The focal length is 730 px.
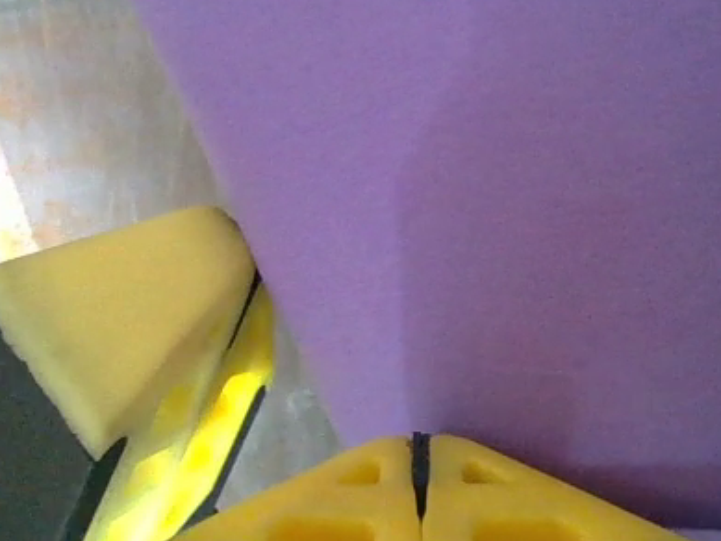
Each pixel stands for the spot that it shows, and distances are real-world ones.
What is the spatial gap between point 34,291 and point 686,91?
0.097 m

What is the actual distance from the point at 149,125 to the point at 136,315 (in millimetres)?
115

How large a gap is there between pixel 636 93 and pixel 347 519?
1.96 inches

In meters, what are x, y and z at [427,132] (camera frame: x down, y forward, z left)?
(-0.017, 0.086, -0.008)

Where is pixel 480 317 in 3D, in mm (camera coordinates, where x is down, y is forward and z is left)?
(6, 92, -15)

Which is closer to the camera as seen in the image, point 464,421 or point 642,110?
point 642,110

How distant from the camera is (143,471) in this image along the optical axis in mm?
123

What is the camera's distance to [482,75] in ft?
0.253

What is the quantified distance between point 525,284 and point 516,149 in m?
0.017

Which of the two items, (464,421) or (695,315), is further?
(464,421)

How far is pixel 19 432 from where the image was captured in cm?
11.4

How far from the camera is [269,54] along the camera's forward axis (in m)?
0.104

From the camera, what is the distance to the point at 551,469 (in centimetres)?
9.2

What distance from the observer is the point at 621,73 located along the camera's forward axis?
65 mm

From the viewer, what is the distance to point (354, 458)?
86 millimetres

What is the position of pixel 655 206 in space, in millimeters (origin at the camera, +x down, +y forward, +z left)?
(-6, 67, -28)

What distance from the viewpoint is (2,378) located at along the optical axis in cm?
11.4

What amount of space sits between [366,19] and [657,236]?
1.69 inches

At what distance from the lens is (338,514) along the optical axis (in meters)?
0.075

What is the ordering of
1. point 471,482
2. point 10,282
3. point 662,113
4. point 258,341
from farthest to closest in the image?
point 258,341 > point 10,282 > point 471,482 > point 662,113

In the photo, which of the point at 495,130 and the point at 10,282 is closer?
the point at 495,130

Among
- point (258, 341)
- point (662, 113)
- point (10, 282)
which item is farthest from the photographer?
point (258, 341)
